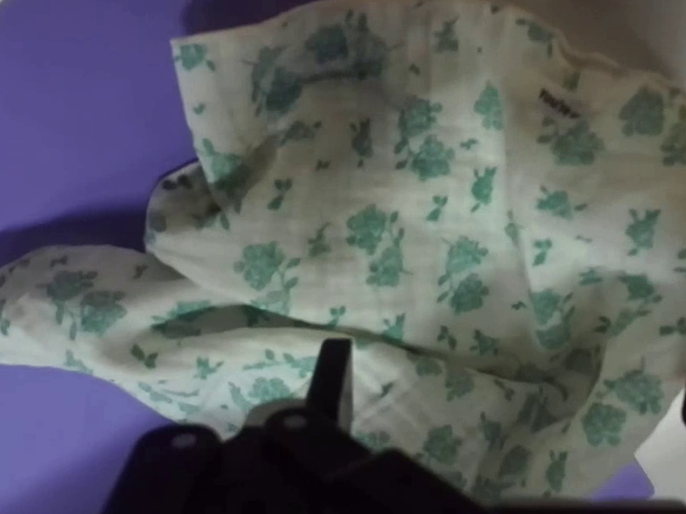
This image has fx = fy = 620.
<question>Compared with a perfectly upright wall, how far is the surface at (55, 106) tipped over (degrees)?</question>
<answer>90°</answer>
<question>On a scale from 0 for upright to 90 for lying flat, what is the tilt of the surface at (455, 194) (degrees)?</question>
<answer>74°</answer>
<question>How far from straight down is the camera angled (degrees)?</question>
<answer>26°</answer>
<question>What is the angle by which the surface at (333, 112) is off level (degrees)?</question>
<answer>41°</answer>
